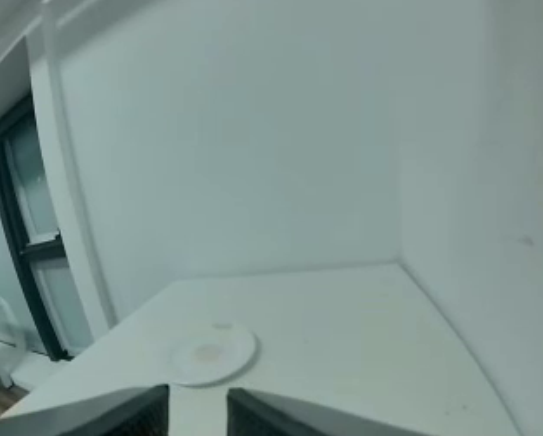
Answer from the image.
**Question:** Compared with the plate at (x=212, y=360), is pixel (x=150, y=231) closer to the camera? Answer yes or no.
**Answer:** No

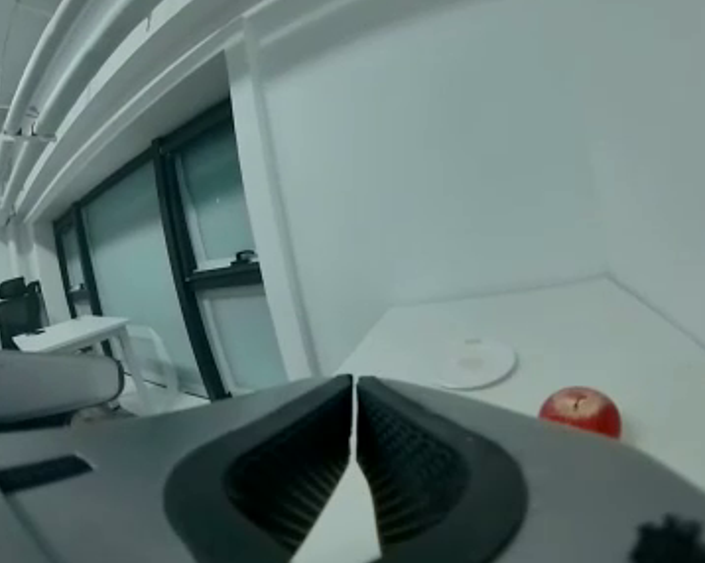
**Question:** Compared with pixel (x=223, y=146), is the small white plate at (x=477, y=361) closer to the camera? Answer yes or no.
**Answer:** Yes

